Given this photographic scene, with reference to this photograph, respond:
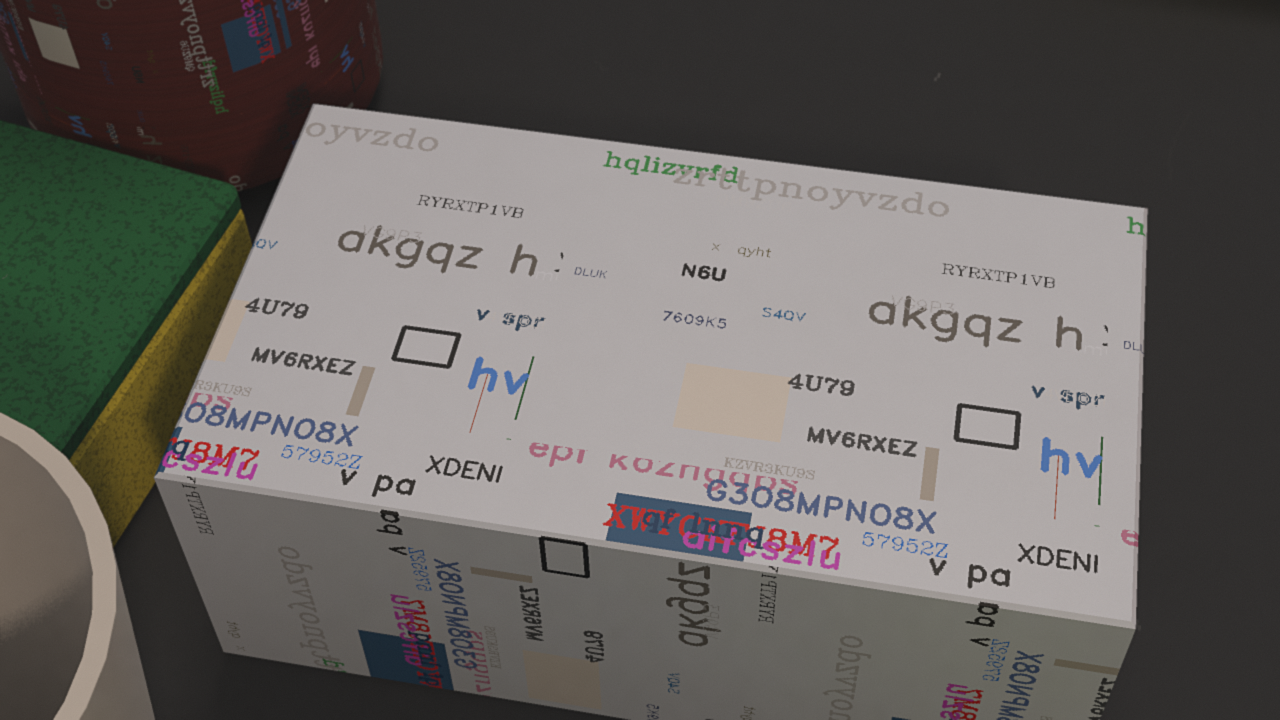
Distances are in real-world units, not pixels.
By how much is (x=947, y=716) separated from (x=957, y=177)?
154 mm

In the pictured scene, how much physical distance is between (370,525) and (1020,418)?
0.112m

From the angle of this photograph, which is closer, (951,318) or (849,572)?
(849,572)

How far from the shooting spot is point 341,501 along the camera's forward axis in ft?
0.997

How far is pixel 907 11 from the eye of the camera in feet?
1.534

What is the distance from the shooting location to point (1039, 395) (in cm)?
31.5

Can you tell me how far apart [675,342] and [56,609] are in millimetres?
113

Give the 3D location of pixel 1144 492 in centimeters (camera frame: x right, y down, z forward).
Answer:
(10.4, 2.7, 37.6)

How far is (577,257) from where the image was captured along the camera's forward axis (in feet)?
1.102

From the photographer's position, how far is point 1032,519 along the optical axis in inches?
11.79

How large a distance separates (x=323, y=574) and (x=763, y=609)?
0.079 meters

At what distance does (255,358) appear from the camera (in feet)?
1.058

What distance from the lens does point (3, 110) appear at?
1.478ft

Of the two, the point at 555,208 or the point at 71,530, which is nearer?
the point at 71,530

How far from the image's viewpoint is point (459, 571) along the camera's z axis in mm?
314

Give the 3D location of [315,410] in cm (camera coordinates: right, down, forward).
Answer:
(-5.6, 0.9, 31.5)

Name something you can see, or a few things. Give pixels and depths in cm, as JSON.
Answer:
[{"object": "box", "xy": [670, 431], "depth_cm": 31.1}]

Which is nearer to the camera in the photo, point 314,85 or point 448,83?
point 314,85
